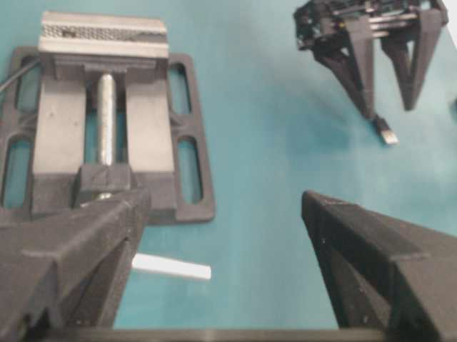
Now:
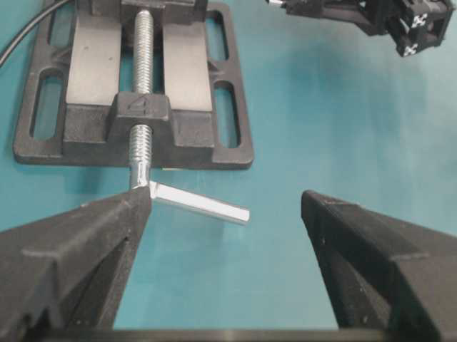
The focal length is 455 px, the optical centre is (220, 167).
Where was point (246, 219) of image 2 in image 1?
[209, 276]
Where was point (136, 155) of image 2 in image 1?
hidden
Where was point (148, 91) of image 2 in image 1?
[110, 161]
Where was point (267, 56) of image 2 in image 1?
[228, 106]
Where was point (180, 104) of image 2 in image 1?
[143, 167]
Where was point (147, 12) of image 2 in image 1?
[109, 77]
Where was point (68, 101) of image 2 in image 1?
[35, 171]
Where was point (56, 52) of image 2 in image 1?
[23, 117]
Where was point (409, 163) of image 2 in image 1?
[364, 205]
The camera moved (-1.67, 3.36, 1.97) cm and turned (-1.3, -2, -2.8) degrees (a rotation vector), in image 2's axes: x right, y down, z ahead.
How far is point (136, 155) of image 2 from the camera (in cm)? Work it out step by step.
Same point in image 1: hidden, so can't triangulate
Depth ≈ 26.0 cm
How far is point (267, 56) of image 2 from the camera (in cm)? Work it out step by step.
Same point in image 1: (228, 106)
Lens distortion: small
Without the rotation = (228, 106) rotated by (1.3, 2, 2.8) degrees = (247, 96)
Disparity in y = 96 − 56 = 40 px
Pixels from centre = 96 − 167 = -71 px
Depth = (focal length × move down − pixels from centre × move ahead) ÷ disparity = (455 × 3.36 − (-71) × 1.97) ÷ 40 = (1528.8 − (-139.87)) ÷ 40 = 1668.67 ÷ 40 = 41.7 cm
